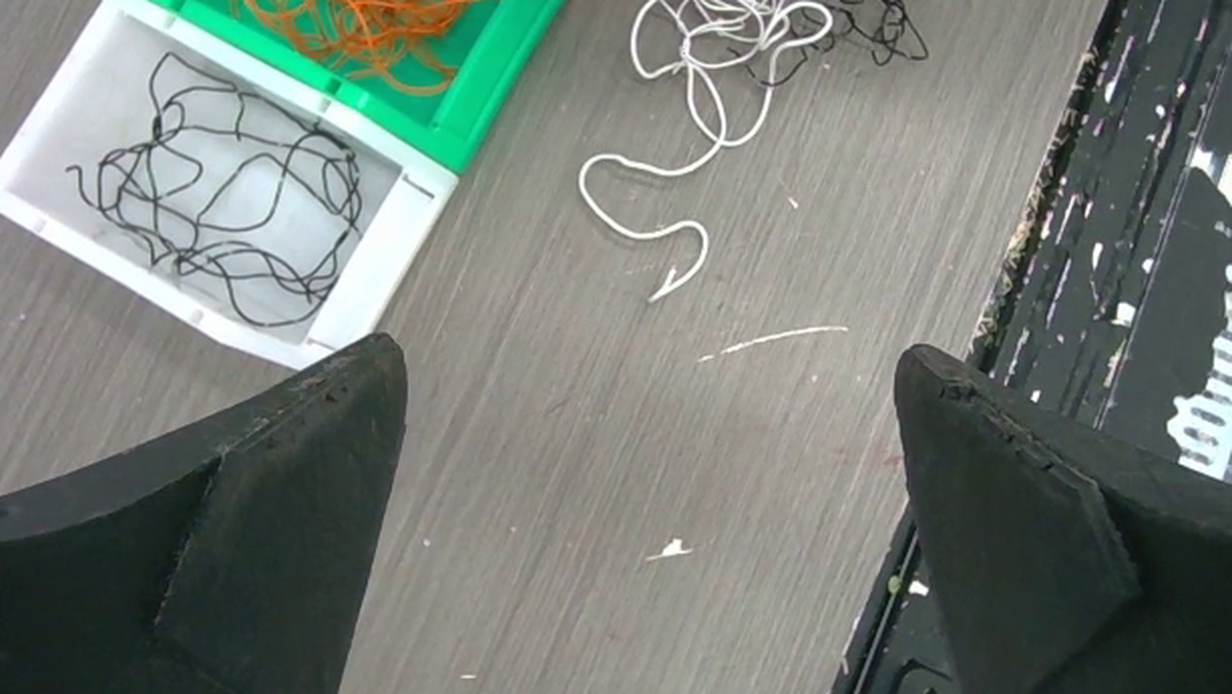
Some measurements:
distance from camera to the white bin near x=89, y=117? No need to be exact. About 17 in.
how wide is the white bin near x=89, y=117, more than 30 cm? no
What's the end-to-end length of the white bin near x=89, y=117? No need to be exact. Estimated 7 in.
